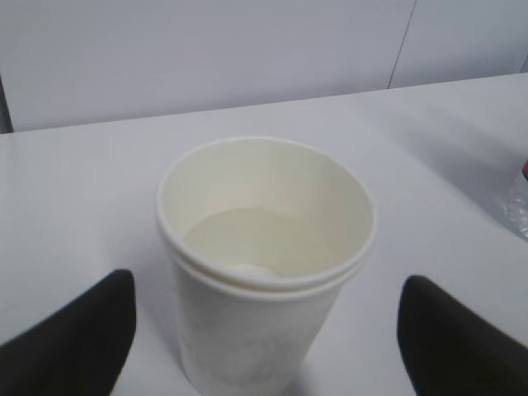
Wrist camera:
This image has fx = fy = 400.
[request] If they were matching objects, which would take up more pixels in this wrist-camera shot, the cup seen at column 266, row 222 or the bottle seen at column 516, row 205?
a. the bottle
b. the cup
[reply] b
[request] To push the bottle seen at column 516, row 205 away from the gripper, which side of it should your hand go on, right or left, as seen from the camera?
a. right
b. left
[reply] b
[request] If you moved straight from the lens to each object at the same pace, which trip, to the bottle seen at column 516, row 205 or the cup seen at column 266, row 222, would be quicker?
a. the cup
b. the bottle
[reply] a
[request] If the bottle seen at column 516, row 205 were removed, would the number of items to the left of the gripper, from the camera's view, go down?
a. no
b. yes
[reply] a
